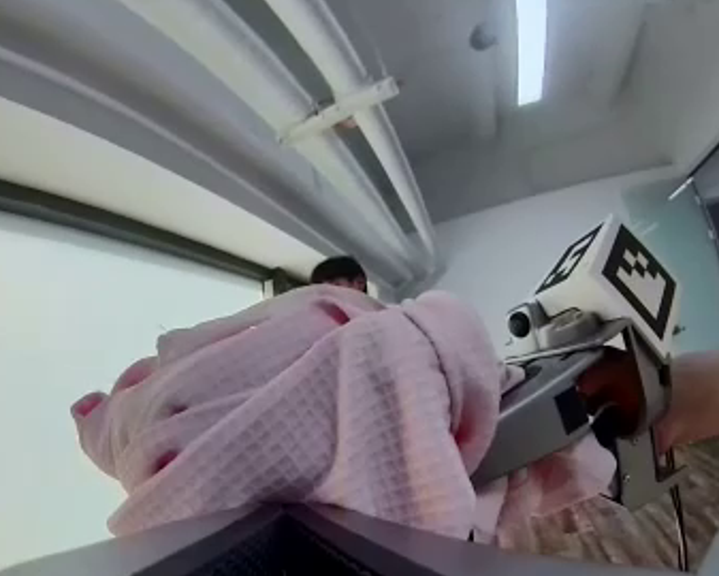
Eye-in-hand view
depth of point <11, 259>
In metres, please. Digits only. 0.54
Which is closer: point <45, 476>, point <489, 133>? point <45, 476>
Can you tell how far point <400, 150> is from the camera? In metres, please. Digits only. 1.36
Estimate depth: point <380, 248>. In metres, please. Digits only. 2.41
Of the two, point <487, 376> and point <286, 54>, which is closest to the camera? point <487, 376>
